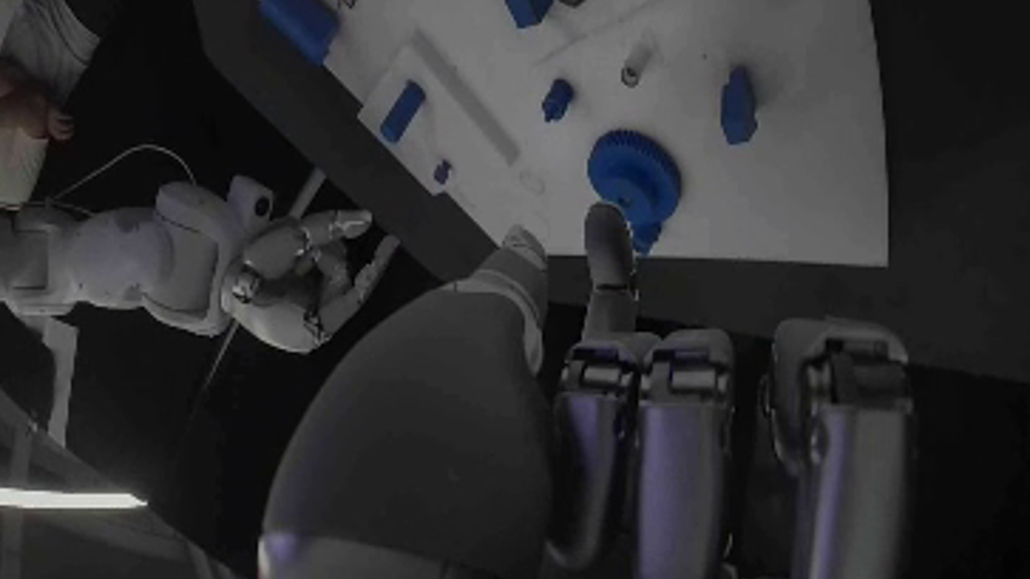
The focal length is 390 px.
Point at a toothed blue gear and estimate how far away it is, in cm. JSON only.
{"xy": [628, 168], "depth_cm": 21.3}
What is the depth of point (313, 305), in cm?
32.2
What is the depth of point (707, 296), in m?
0.300
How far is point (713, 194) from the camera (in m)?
0.208
